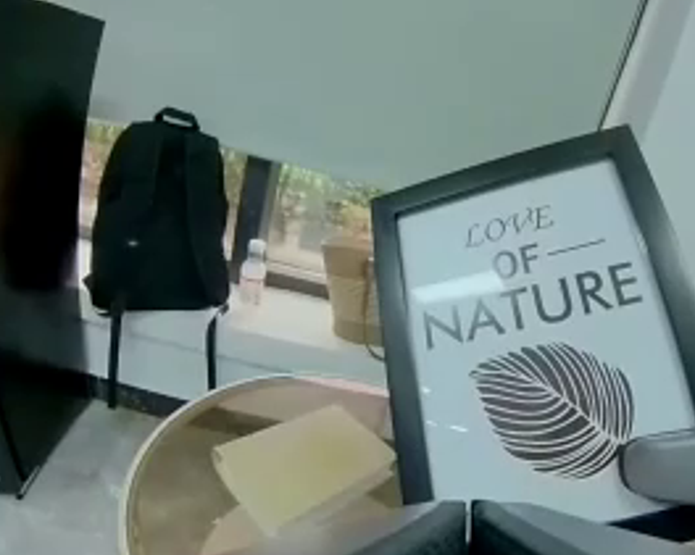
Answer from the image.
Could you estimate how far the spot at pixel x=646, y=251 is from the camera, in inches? 6.0in
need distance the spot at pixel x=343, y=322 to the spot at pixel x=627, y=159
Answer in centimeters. 100.2cm
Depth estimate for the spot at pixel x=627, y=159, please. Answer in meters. 0.170m
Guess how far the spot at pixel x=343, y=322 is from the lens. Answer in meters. 1.141m
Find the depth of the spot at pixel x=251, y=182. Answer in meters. 1.222m
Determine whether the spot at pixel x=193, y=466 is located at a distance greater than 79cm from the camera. nope
